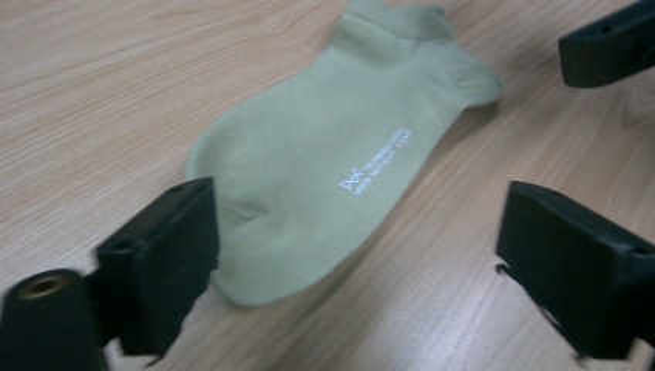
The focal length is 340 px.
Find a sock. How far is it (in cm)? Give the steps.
Location: (312, 155)
Edge pixels: (274, 87), (385, 213)
Apparent size = sqrt((385 - 274)^2 + (213 - 87)^2) = 168 px
Actual size ≈ 7.7 cm
Distance = focal length * actual size / apparent size = 340 * 7.7 / 168 = 15.6 cm
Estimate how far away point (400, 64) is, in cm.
18.1
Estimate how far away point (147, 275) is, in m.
0.06
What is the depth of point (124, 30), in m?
0.18
